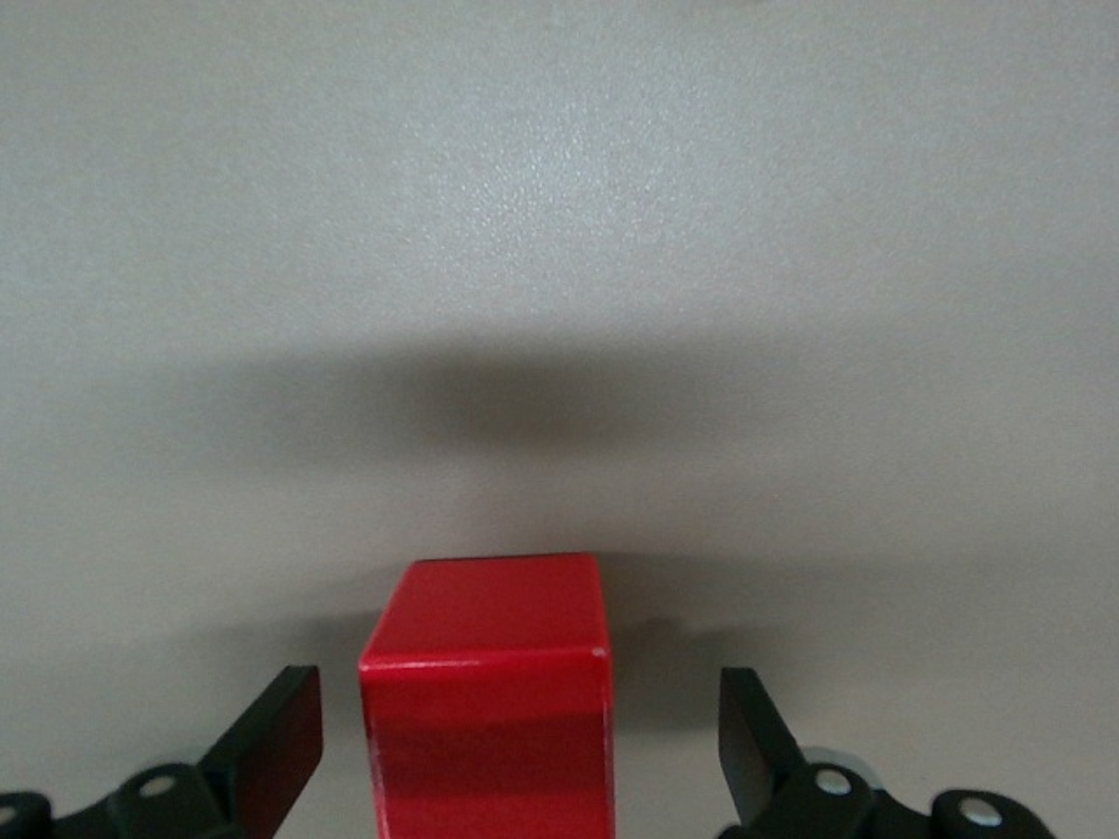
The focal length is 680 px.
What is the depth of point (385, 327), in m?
0.164
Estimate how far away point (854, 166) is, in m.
0.159
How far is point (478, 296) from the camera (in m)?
0.163
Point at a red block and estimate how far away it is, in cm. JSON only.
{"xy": [486, 691], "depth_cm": 13.1}
